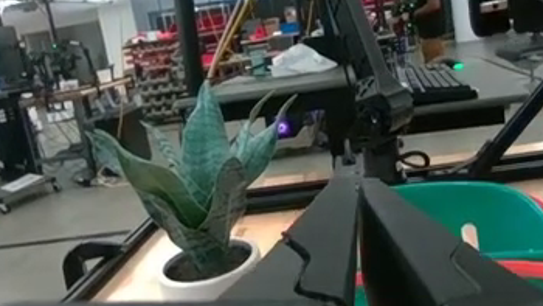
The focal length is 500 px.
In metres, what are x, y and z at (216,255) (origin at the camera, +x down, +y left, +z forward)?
(0.097, 0.052, 0.498)

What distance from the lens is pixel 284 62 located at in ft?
4.329

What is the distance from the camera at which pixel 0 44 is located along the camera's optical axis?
422.2 centimetres

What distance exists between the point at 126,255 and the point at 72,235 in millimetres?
2650

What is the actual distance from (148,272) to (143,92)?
4050 millimetres

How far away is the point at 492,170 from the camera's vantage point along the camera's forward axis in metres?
0.797

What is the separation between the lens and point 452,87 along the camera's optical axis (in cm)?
107.4

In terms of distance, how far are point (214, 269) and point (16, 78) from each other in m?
4.368

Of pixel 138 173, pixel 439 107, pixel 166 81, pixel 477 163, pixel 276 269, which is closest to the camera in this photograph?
pixel 276 269

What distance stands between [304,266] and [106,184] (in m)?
4.244

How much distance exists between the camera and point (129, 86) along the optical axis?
4618mm

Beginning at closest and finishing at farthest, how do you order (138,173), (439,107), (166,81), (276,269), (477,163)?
1. (276,269)
2. (138,173)
3. (477,163)
4. (439,107)
5. (166,81)

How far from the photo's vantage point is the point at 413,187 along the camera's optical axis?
54.4 centimetres

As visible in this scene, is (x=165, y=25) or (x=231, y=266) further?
(x=165, y=25)

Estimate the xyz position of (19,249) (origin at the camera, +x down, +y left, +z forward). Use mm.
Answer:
(559, 1476, 3122)

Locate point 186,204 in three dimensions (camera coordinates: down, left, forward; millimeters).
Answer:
(47, 78, 484)

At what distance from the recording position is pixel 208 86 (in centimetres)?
54.6

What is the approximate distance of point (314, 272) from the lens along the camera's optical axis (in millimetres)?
66

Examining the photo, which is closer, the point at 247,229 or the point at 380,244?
the point at 380,244

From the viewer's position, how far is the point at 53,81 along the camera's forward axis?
4496 mm

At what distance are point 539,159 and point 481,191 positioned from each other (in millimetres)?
366

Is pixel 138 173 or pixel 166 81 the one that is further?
pixel 166 81

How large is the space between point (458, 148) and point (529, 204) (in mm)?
574
